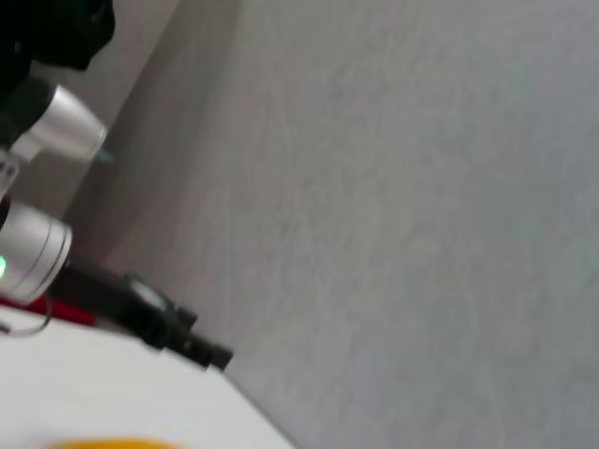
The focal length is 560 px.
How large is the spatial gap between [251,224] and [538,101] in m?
0.49

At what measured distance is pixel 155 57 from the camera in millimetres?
1430

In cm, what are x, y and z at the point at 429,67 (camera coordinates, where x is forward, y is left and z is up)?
(81.8, -17.7, 22.7)

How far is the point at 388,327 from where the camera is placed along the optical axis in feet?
2.36

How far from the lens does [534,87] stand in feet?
2.30

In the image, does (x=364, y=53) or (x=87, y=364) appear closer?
(x=87, y=364)

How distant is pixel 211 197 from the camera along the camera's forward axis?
107.1 cm

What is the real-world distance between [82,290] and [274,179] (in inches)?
24.06

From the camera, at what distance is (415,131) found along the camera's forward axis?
2.609 ft

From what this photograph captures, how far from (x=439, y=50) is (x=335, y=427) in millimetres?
539

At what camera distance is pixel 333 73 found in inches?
37.54

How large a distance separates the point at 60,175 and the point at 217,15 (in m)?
0.55

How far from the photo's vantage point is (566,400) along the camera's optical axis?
0.57 m

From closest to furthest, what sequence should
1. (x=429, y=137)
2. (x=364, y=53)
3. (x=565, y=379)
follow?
(x=565, y=379) → (x=429, y=137) → (x=364, y=53)

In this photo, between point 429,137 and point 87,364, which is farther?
point 429,137

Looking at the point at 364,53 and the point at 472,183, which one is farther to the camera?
the point at 364,53

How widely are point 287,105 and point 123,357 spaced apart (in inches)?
20.30

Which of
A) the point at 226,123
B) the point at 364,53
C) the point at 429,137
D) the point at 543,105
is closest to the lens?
the point at 543,105

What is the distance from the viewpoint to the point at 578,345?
0.58m

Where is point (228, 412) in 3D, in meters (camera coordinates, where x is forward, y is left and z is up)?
(0.730, 0.099, -0.240)

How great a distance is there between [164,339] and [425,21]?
2.161 feet

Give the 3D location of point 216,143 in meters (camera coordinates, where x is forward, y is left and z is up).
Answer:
(1.121, 0.176, 0.163)

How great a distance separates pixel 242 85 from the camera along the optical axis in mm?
1125
